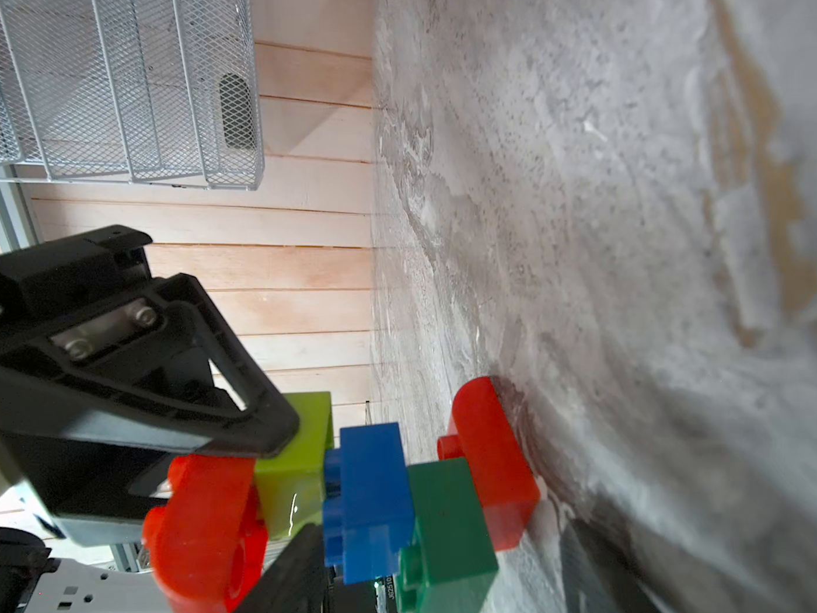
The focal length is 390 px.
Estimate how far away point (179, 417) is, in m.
0.114
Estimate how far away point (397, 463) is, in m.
0.116
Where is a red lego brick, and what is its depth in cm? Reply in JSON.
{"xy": [482, 442], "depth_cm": 12.8}
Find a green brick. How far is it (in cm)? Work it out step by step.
Pixel: (447, 564)
Edges: (402, 551), (489, 537)
Span in the image = sqrt((489 - 402)^2 + (551 - 537)^2) = 88 px
True span: about 2.3 cm
Depth = focal length * true span / span in the image = 390 * 2.3 / 88 = 10.2 cm
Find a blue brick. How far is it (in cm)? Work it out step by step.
Pixel: (369, 508)
Edges: (323, 506), (411, 501)
Span in the image = sqrt((411 - 323)^2 + (506 - 501)^2) = 88 px
True span: about 2.4 cm
Depth = focal length * true span / span in the image = 390 * 2.4 / 88 = 10.6 cm
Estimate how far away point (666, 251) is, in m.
0.068
